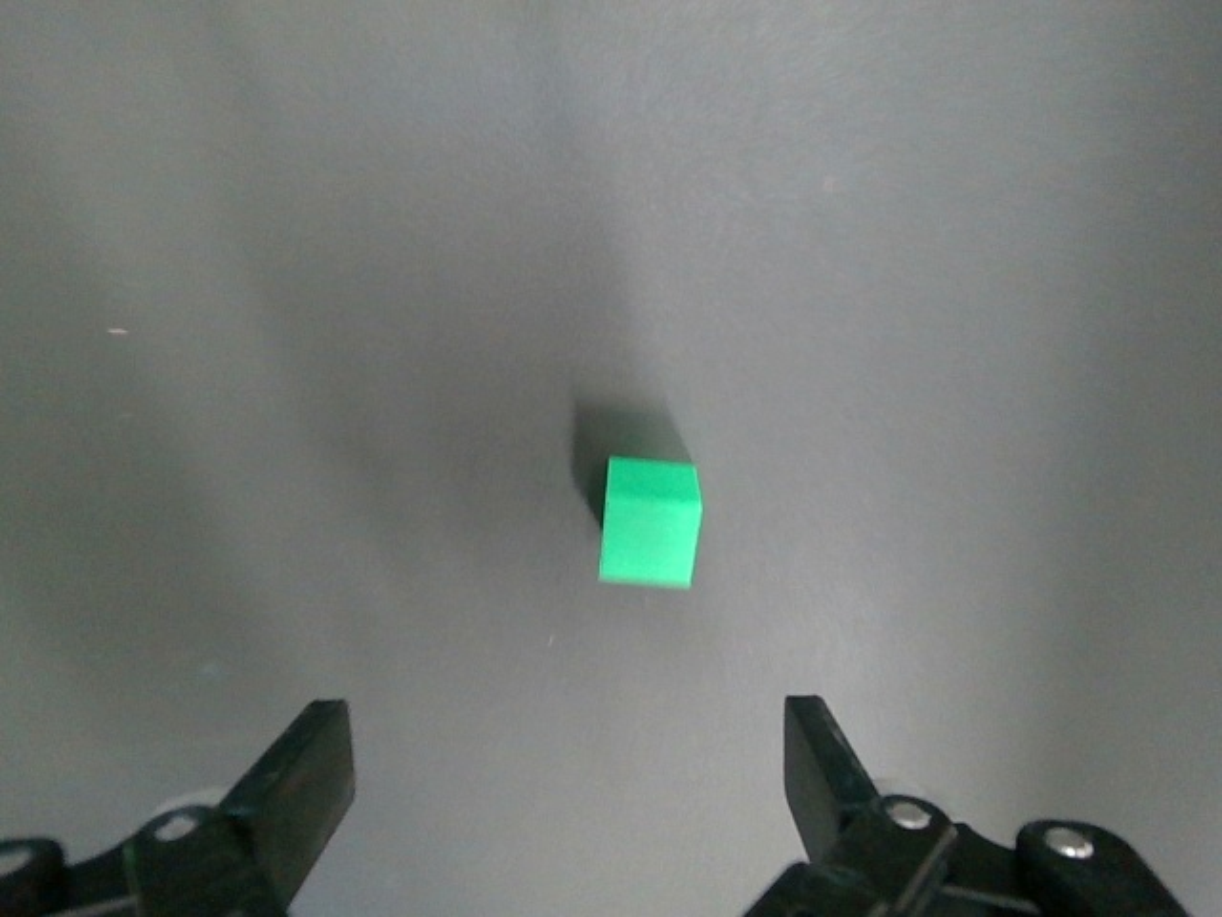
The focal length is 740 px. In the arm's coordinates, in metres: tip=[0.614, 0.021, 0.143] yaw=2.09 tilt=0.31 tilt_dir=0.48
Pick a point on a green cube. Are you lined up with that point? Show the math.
Green cube: pixel (652, 511)
Going straight down, the gripper lands at: (594, 477)
Error right in the picture ≈ 0.022 m
Error up in the picture ≈ 0.001 m
Picture right, in the arm's axes = (cos(yaw), sin(yaw)) = (cos(2.09), sin(2.09)) = (-0.496, 0.868)
Picture up, in the arm's axes = (-sin(yaw), cos(yaw)) = (-0.868, -0.496)
Move = error right × picture right + error up × picture up = 0.022 × (-0.496, 0.868) + 0.001 × (-0.868, -0.496) = (-0.012, 0.019) m
New position = tip + move = (0.614, 0.021) + (-0.012, 0.019) = (0.602, 0.040) m
Length of the move = √((-0.012)² + 0.019²) = 0.022 m
Lined up (within 0.02 m)? 0.022 ≥ 0.02, so no
